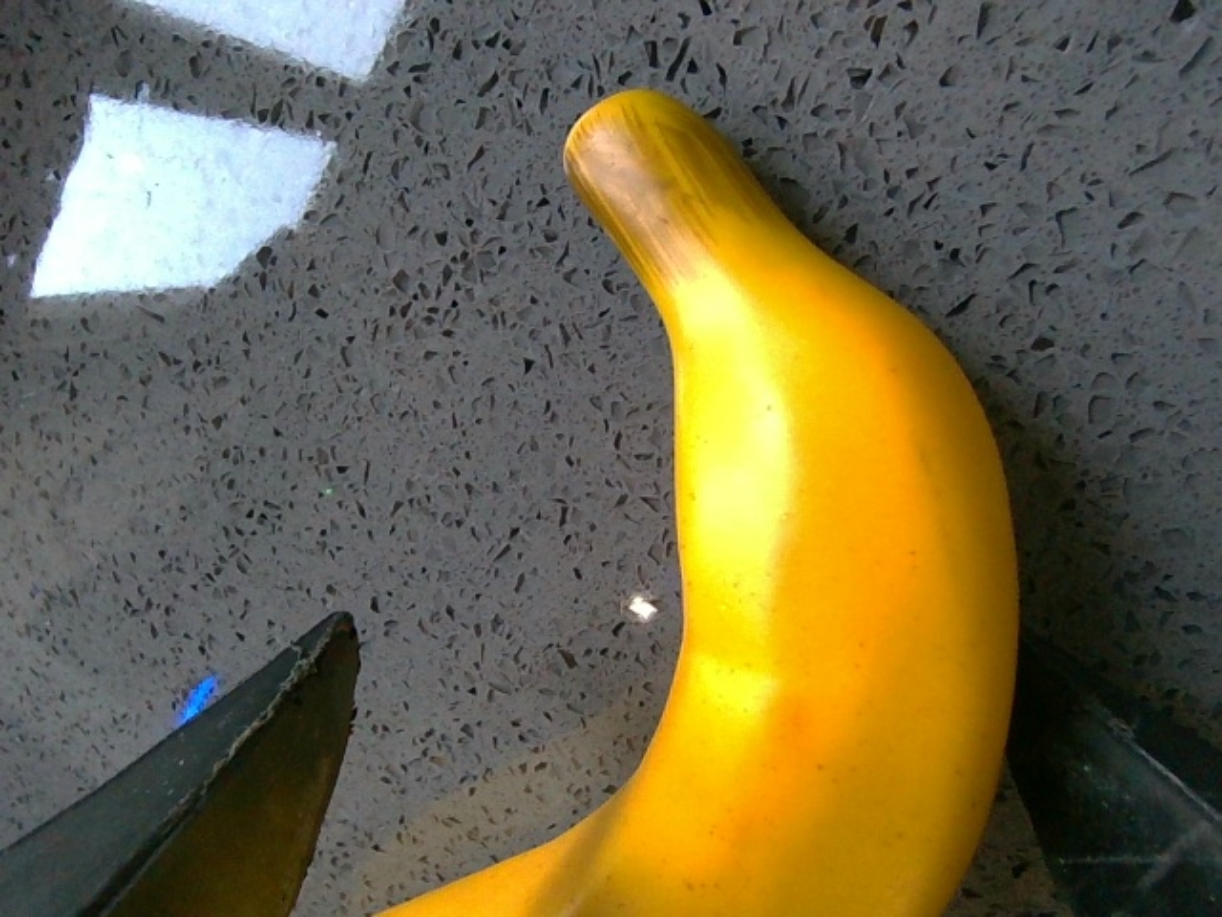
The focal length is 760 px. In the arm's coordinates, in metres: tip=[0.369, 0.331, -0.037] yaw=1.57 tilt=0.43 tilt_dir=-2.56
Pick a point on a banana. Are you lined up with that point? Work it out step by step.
Banana: pixel (816, 774)
Going straight down, the gripper lands at: (670, 638)
Error right in the picture ≈ 0.019 m
Error up in the picture ≈ -0.003 m
Picture right, in the arm's axes = (cos(yaw), sin(yaw)) = (cos(1.57), sin(1.57)) = (0.001, 1.000)
Picture up, in the arm's axes = (-sin(yaw), cos(yaw)) = (-1.000, 0.001)
Move = error right × picture right + error up × picture up = 0.019 × (0.001, 1.000) + (-0.003) × (-1.000, 0.001) = (0.003, 0.019) m
Goal = tip + move = (0.369, 0.331) + (0.003, 0.019) = (0.372, 0.350) m
Length of the move = √(0.003² + 0.019²) = 0.019 m
Lined up (within 0.02 m)? 0.019 < 0.02, so yes
